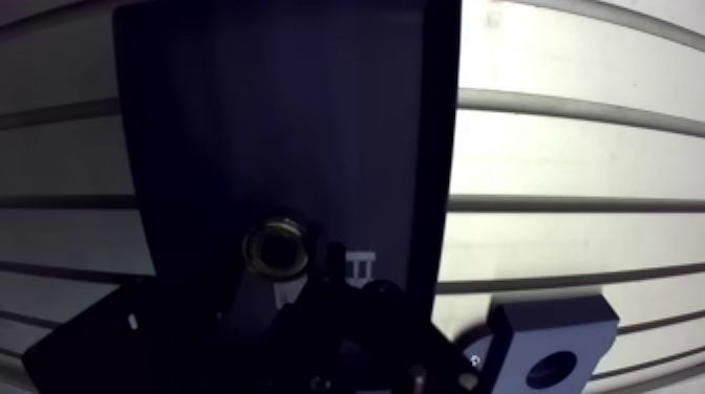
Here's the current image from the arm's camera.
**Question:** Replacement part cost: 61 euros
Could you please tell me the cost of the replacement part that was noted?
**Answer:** 61 euros

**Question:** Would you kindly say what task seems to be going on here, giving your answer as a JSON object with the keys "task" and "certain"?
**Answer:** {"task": "possibly handling or placing a round ring-like part over a dark panel", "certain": false}

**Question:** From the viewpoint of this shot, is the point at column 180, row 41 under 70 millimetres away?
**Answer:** No.

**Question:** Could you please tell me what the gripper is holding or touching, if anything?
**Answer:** It is too dark to be sure, but a round, brassy ring-like part is right by the gripper and may be held by it.

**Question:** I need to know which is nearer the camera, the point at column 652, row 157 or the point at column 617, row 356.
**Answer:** point at column 652, row 157

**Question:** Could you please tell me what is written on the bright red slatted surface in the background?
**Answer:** The slatted surface is actually a pale whitish colour rather than red, and no writing can be seen on it.

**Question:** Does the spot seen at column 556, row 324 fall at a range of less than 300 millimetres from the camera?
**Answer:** Yes.

